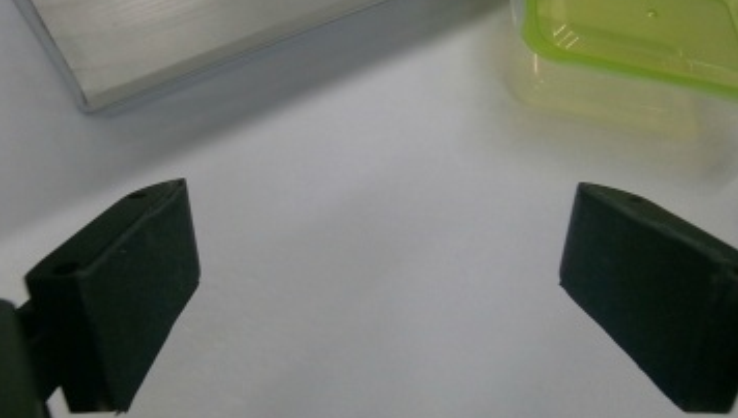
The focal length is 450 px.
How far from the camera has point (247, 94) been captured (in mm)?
246

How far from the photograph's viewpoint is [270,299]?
0.644 ft

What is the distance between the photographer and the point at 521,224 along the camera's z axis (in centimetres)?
23.8

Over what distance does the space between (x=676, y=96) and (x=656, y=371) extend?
29.1 centimetres

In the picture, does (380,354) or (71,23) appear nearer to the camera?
(380,354)

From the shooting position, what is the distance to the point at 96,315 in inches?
2.65

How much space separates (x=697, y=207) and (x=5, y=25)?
39.9cm

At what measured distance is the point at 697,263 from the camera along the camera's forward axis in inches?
2.90

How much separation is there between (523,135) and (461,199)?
6.4 cm

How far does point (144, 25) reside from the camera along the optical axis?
0.24 meters

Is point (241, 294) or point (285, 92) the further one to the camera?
point (285, 92)

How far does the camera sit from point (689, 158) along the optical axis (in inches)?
11.08

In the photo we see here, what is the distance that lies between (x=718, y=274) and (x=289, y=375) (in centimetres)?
15.3

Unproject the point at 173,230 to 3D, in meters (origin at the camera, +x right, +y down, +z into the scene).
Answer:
(-0.040, 0.004, 0.090)

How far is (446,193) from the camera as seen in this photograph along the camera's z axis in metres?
0.24

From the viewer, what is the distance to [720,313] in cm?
7.0

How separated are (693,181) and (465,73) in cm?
14.9

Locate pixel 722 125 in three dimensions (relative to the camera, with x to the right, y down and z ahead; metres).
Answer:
(0.229, -0.054, 0.300)

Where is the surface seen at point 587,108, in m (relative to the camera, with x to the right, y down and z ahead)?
(0.136, -0.063, 0.287)

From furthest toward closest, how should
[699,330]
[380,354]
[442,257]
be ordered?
[442,257]
[380,354]
[699,330]

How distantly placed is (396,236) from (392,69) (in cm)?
11.1

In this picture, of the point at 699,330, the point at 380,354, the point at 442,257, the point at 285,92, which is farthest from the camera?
the point at 285,92

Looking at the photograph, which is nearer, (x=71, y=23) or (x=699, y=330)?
(x=699, y=330)
